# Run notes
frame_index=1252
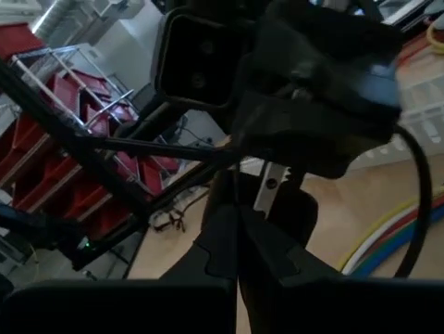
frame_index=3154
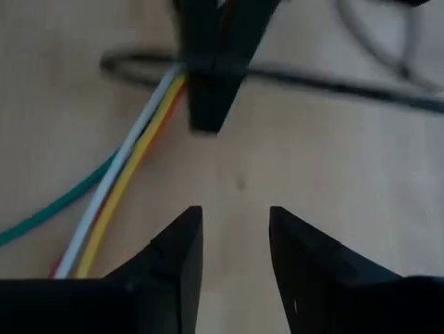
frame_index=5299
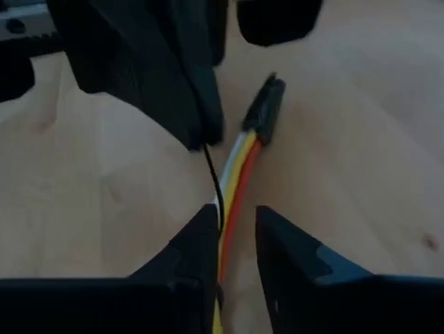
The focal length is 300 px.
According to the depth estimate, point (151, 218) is 174 millimeters from the camera.
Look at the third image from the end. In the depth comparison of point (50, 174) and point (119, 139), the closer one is point (119, 139).
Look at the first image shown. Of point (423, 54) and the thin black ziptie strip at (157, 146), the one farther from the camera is the thin black ziptie strip at (157, 146).
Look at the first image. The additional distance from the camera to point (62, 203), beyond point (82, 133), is 1751 millimeters.
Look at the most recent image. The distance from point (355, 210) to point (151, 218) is 109 millimeters.
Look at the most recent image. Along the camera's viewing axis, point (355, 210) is 142 millimeters out.
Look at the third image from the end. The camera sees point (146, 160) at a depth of 2432 millimeters.
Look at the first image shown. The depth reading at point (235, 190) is 181 millimeters.
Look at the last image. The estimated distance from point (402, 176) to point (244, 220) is 77 millimeters.
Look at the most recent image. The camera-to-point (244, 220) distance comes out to 156 millimeters.
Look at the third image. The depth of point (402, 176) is 146 millimeters.
